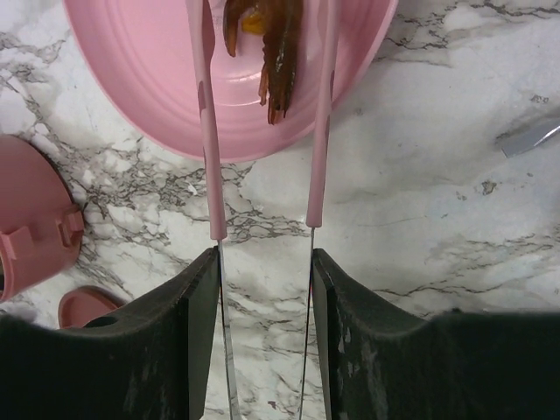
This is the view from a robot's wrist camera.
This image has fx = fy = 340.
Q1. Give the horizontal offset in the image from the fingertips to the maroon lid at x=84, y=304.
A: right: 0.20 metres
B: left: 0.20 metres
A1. B: left: 0.20 metres

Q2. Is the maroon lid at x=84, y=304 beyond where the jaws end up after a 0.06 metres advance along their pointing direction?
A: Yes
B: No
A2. A: Yes

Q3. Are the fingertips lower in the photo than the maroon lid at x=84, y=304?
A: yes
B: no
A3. B: no

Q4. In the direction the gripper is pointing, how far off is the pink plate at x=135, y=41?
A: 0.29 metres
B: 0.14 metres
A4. B: 0.14 metres

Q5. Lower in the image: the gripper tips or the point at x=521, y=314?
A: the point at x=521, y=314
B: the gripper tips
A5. A: the point at x=521, y=314

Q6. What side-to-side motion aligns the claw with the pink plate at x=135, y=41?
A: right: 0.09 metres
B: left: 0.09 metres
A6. B: left: 0.09 metres

